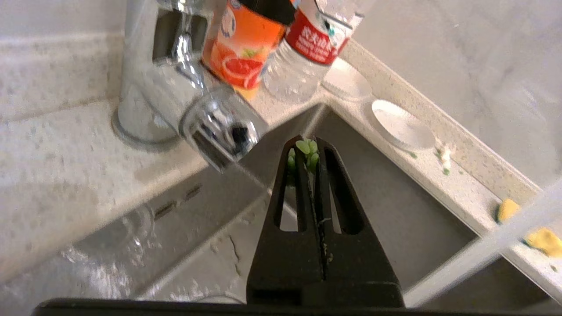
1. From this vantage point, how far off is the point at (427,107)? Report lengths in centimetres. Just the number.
48.0
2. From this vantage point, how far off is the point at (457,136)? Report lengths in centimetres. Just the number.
47.0
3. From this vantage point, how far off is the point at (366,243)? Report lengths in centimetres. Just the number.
8.1
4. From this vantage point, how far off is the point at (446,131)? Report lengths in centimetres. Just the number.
47.6
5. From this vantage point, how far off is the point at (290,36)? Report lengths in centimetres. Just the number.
30.7
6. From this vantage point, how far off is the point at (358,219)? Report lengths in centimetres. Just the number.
8.8
